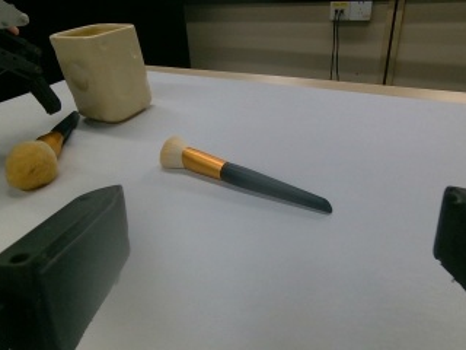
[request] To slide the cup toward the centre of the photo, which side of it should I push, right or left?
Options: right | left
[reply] left
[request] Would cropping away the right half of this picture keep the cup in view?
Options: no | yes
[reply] yes
